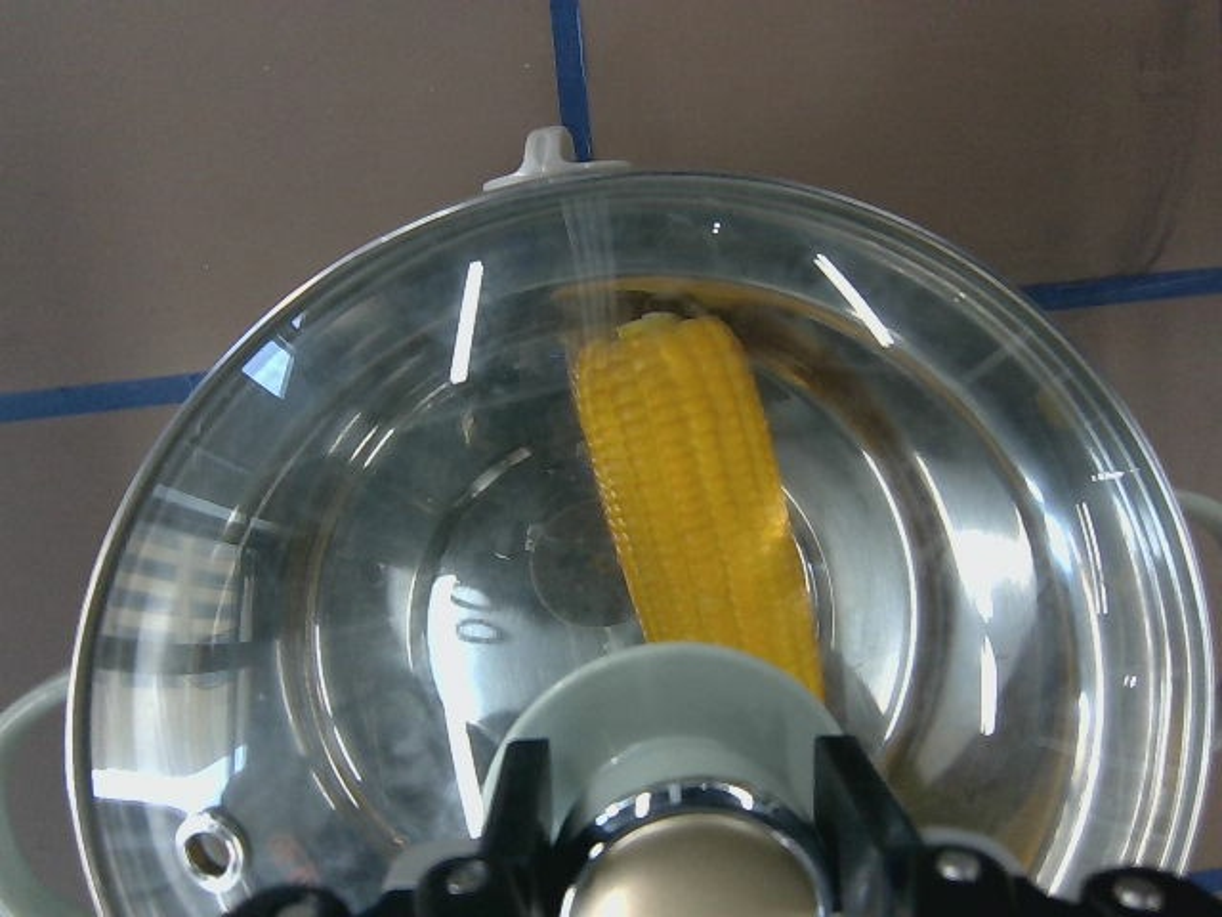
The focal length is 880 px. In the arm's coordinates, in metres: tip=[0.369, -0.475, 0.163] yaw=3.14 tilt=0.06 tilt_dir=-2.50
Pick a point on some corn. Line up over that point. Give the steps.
Corn: pixel (669, 400)
Spot straight below the gripper: (682, 784)
Offset right in the picture: about 0.006 m
Offset up in the picture: about 0.070 m
Picture right, in the arm's axes = (cos(yaw), sin(yaw)) = (cos(3.14), sin(3.14)) = (-1.000, 0.002)
Picture up, in the arm's axes = (-sin(yaw), cos(yaw)) = (-0.002, -1.000)
Move = offset right * picture right + offset up * picture up = 0.006 * (-1.000, 0.002) + 0.070 * (-0.002, -1.000) = (-0.006, -0.070) m
Goal = tip + move = (0.369, -0.475) + (-0.006, -0.070) = (0.363, -0.545) m
Distance to move = sqrt((-0.006)^2 + (-0.070)^2) = 0.070 m
Lined up before moving (within 0.02 m)? 0.070 >= 0.02, so no
